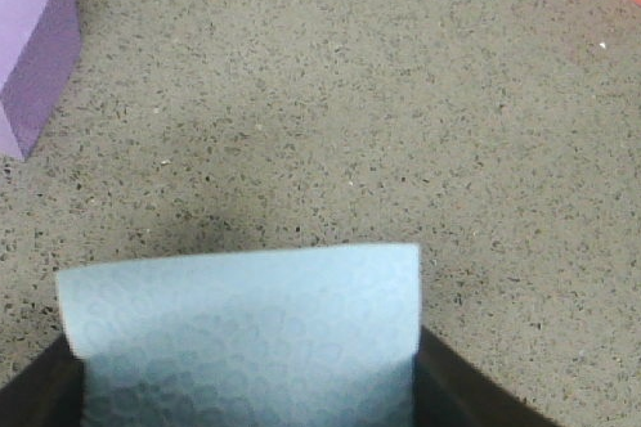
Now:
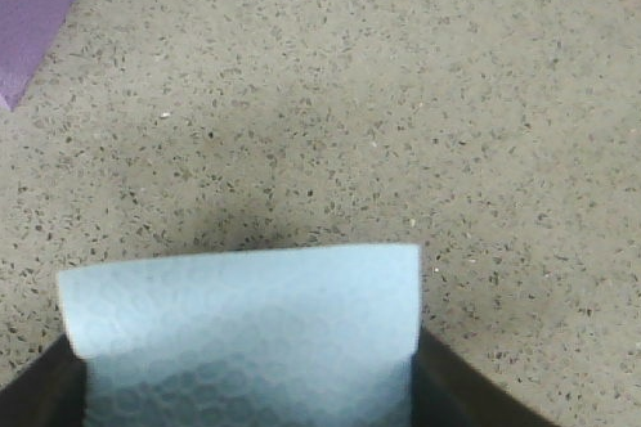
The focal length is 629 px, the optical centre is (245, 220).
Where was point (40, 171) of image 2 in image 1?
[54, 217]
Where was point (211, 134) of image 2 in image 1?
[208, 178]
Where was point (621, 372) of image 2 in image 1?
[567, 376]
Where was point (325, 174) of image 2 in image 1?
[309, 211]
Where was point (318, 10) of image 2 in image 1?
[297, 64]
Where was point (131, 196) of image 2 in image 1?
[139, 237]
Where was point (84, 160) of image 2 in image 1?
[93, 205]
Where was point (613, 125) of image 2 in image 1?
[551, 161]
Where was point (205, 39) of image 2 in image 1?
[198, 91]
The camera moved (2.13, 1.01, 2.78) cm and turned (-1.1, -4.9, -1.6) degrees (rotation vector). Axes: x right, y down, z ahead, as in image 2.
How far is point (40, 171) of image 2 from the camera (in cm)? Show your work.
In image 1: (54, 217)
Lens distortion: small
Without the rotation = (54, 217) rotated by (1.1, 4.9, 1.6) degrees = (112, 201)
Shift in x = 112 - 40 = 72 px
Pixels from centre = 112 - 245 = -133 px
Depth = (focal length * move right - pixels from centre * move ahead) / shift = (629 * 2.13 - (-133) * 2.78) / 72 = (1339.77 - (-369.74)) / 72 = 1709.51 / 72 = 23.7 cm
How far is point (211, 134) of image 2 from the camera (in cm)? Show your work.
In image 1: (208, 178)
Lens distortion: small
Without the rotation = (208, 178) rotated by (1.1, 4.9, 1.6) degrees = (263, 166)
Shift in x = 263 - 211 = 52 px
Pixels from centre = 263 - 245 = 18 px
Depth = (focal length * move right - pixels from centre * move ahead) / shift = (629 * 2.13 - 18 * 2.78) / 52 = (1339.77 - 50.04) / 52 = 1289.73 / 52 = 24.8 cm
